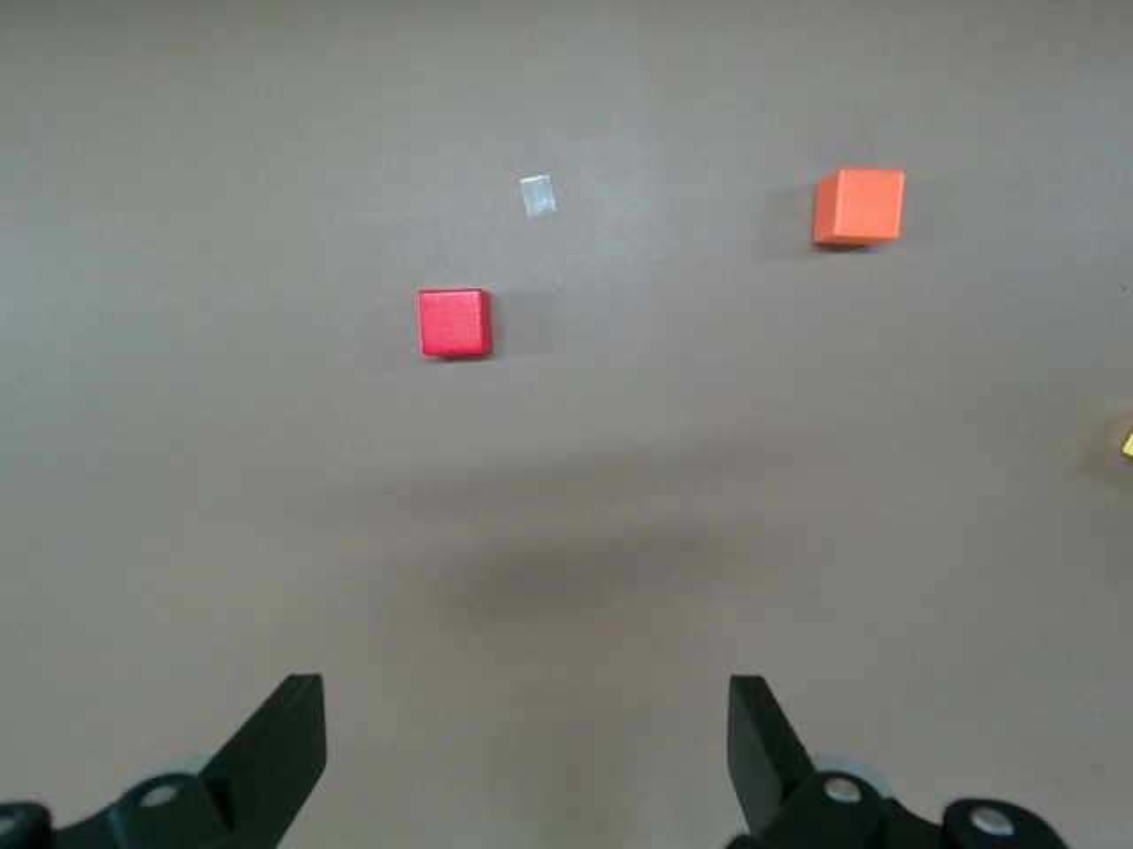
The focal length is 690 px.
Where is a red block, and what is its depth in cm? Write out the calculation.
Pixel: (454, 317)
Opposite edges: (420, 322), (489, 322)
Size in pixels = 489 − 420 = 69 px
True size ≈ 5.2 cm
Distance from the camera = focal length × true size ÷ size in pixels = 690 × 5.2 ÷ 69 = 52.0 cm
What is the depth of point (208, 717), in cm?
62.6
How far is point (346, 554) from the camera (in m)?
0.60
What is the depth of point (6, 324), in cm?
56.6
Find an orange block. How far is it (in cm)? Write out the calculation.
Pixel: (859, 202)
Opposite edges: (817, 204), (901, 210)
Size in pixels = √((901 − 817)² + (210 − 204)²) = 84 px
True size ≈ 6.1 cm
Distance from the camera = focal length × true size ÷ size in pixels = 690 × 6.1 ÷ 84 = 50.1 cm
